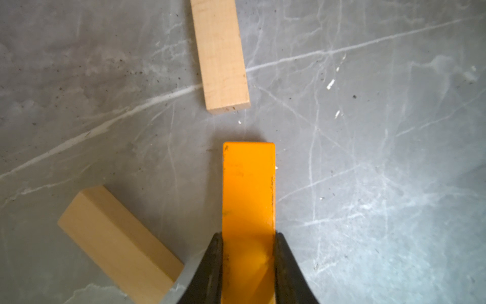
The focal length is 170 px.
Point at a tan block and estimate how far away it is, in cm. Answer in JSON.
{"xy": [220, 55], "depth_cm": 9.3}
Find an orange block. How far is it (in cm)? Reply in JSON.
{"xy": [248, 190], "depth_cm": 8.7}
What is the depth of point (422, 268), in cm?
9.7
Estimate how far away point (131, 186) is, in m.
0.11
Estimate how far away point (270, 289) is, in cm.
8.3
